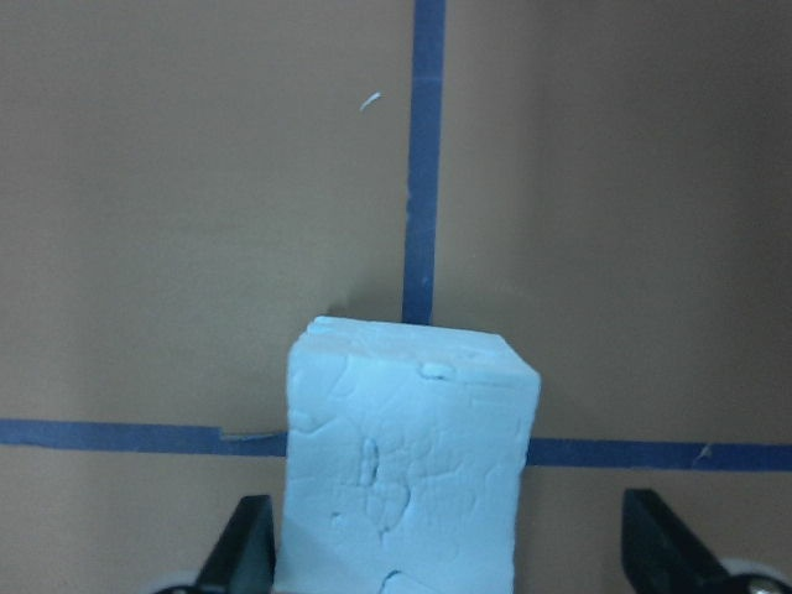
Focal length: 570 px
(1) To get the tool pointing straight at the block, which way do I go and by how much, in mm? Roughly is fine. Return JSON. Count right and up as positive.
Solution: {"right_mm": -9, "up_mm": 33}
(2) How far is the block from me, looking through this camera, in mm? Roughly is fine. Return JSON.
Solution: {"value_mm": 133}
